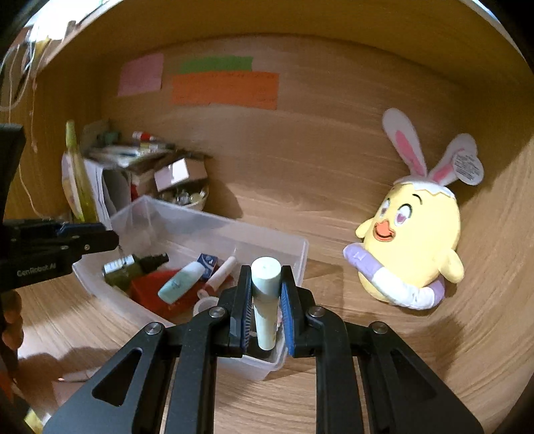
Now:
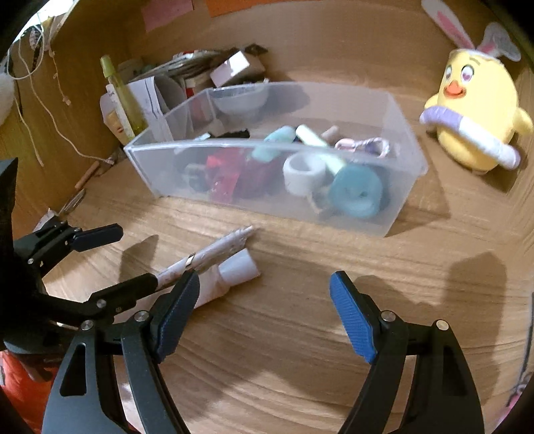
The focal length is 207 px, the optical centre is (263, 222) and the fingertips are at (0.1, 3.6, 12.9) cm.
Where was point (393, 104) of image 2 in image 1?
[305, 253]
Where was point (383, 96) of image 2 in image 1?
[299, 241]
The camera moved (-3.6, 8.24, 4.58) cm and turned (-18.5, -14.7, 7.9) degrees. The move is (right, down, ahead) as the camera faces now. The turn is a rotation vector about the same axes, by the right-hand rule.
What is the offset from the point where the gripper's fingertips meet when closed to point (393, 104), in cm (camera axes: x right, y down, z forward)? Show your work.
Same point in image 1: (305, 253)
Lens distortion: too large to triangulate
Depth by eye ≈ 14.9 cm
Right of the camera ≈ 12.9 cm
Down from the camera ≈ -11.6 cm
From the fingertips = (right, down, depth) - fingertips = (12.9, -11.6, 14.9) - (0.1, 3.6, 12.9) = (12.8, -15.2, 2.0) cm
Would closing now pinch that exact spot? no
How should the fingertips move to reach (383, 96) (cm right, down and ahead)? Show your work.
Same point in image 1: (299, 241)
Lens distortion: too large to triangulate
Depth by eye ≈ 17.6 cm
Right of the camera ≈ 13.9 cm
Down from the camera ≈ -14.5 cm
From the fingertips = (right, down, depth) - fingertips = (13.9, -14.5, 17.6) - (0.1, 3.6, 12.9) = (13.8, -18.1, 4.7) cm
Would closing now pinch that exact spot? no
